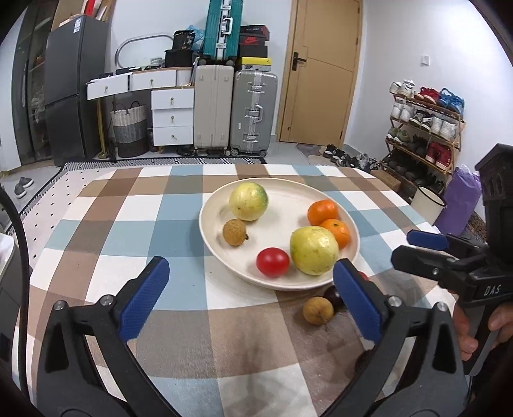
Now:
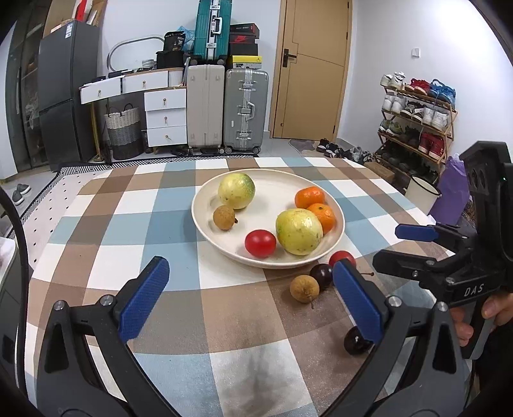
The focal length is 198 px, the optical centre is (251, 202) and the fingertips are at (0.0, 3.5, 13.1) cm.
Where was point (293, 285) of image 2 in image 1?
[307, 307]
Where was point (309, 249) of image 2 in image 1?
[325, 270]
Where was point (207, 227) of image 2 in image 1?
[215, 241]
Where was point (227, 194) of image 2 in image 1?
[239, 203]
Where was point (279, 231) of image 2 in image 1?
[294, 250]
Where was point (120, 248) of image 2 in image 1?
[121, 259]
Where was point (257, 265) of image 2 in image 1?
[270, 287]
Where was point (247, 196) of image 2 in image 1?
[260, 208]
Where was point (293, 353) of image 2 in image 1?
[303, 378]
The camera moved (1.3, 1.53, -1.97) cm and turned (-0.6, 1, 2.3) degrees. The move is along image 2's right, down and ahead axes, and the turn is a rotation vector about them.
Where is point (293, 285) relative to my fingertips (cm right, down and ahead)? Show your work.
Same point in image 1: (307, 307)
Lens distortion: too large to triangulate
Depth by eye ~ 20.3 cm
Right of the camera ~ 4.7 cm
Down from the camera ~ 9.3 cm
From the fingertips = (right, down, depth) - fingertips = (4.7, 9.3, 20.3) - (0.0, 3.5, 13.1) = (4.7, 5.8, 7.2) cm
Would closing now pinch that exact spot? no
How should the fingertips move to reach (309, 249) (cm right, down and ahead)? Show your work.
Same point in image 1: (325, 270)
Lens distortion: too large to triangulate
Depth by eye ~ 23.4 cm
Right of the camera ~ 7.3 cm
Down from the camera ~ 5.9 cm
From the fingertips = (right, down, depth) - fingertips = (7.3, 5.9, 23.4) - (0.0, 3.5, 13.1) = (7.3, 2.4, 10.3) cm
Would closing now pinch that exact spot? no
